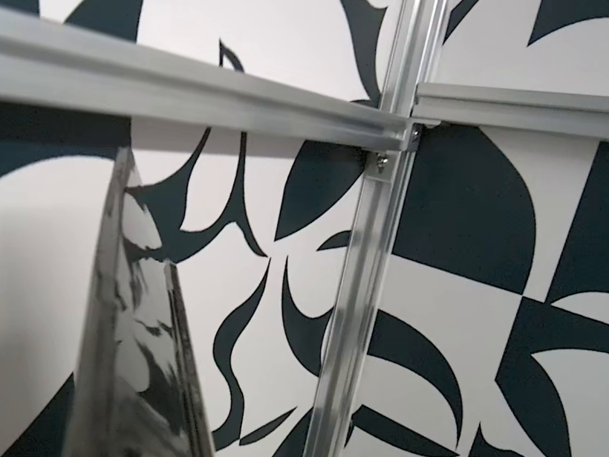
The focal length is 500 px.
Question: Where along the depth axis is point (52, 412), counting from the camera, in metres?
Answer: 0.27

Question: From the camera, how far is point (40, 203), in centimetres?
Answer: 24

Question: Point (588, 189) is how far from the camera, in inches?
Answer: 19

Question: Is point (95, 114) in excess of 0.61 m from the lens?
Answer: No.

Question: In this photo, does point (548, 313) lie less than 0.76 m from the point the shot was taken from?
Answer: Yes.

